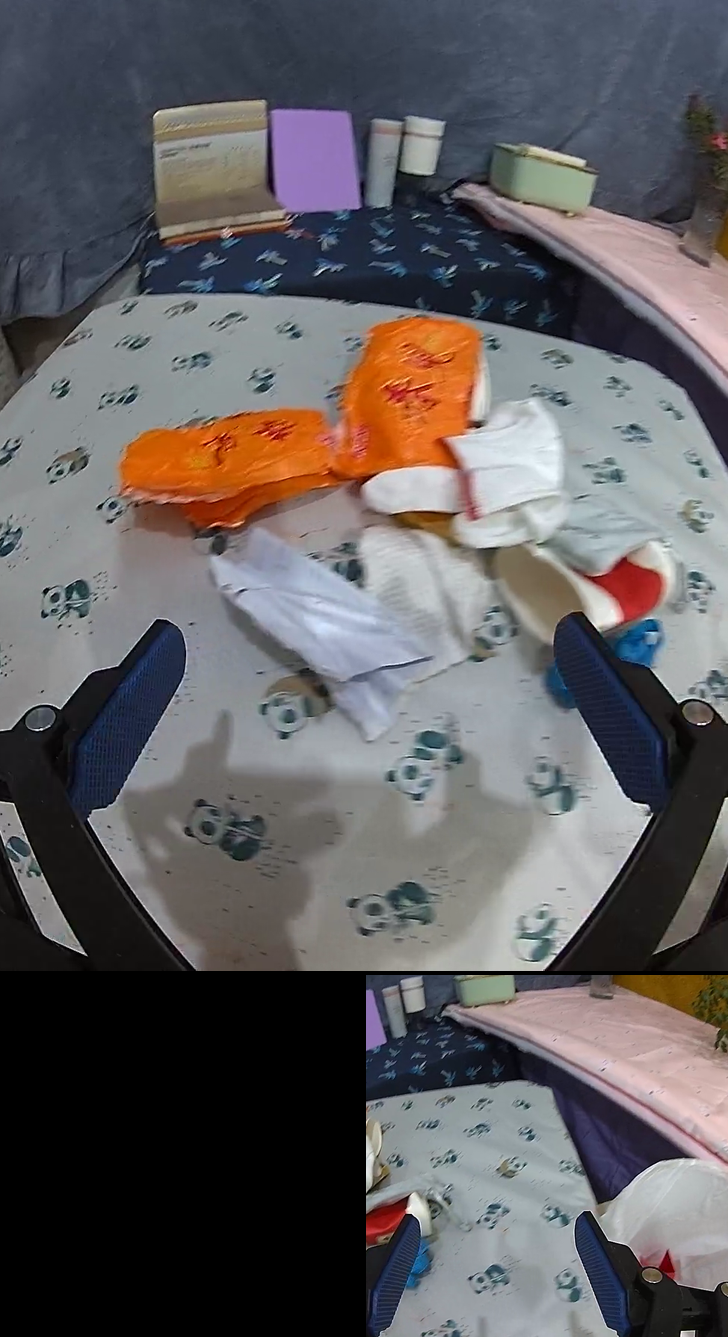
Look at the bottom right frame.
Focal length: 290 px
the pink-covered bench seen at column 682, row 1066 observed depth	52.6 cm
pixel column 611, row 1190 behind the white-lined bin seen at column 719, row 1221 (depth)	44.4 cm
farther one between pixel column 447, row 1011 and pixel column 480, row 1090	pixel column 447, row 1011
est. distance the pink-covered bench seen at column 682, row 1066 to the white-lined bin seen at column 719, row 1221	31.9 cm
camera range gap pixel column 504, row 996 over pixel column 525, row 1277	60.0 cm
depth to pixel column 522, row 1336	20.4 cm
measured depth of pixel column 570, row 1318	21.7 cm
true distance pixel column 522, row 1336 to pixel column 447, row 1011	102.7 cm
